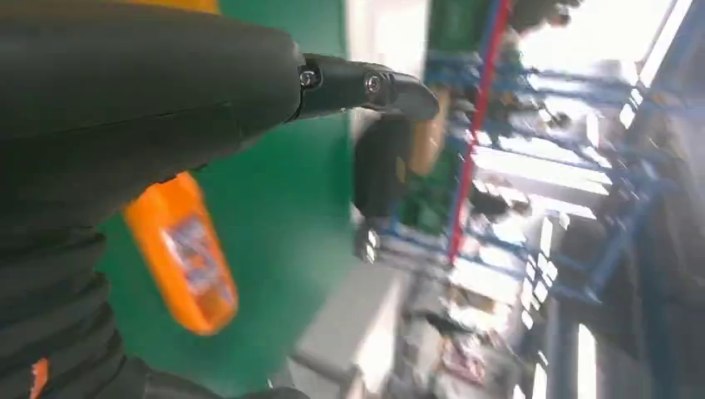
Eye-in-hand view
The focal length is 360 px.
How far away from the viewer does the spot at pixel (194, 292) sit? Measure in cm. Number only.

44.4

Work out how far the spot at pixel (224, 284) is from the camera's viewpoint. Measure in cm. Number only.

49.4

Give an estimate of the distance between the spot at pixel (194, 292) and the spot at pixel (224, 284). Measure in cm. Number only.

5.5

